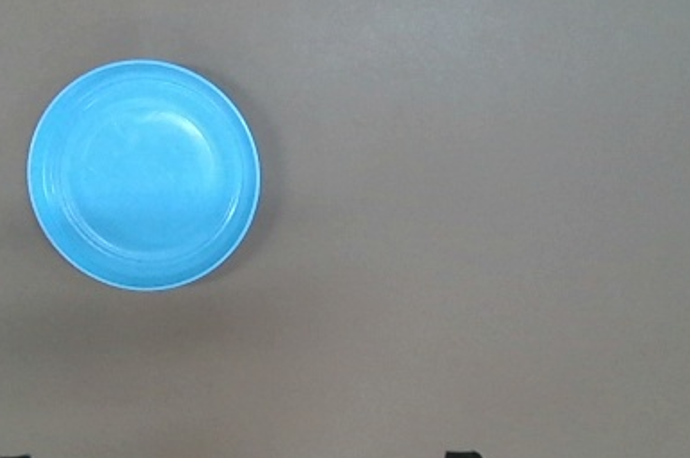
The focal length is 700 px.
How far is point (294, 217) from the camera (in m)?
0.621
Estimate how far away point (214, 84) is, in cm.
60.5
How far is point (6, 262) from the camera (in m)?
0.631
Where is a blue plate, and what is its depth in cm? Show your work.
Position in the image: (144, 176)
Endpoints: (61, 92), (227, 258)
Apparent size = √((227 − 61)² + (258 − 92)²) = 235 px
Actual size ≈ 19.8 cm
Depth = focal length × actual size ÷ apparent size = 700 × 19.8 ÷ 235 = 59.0 cm
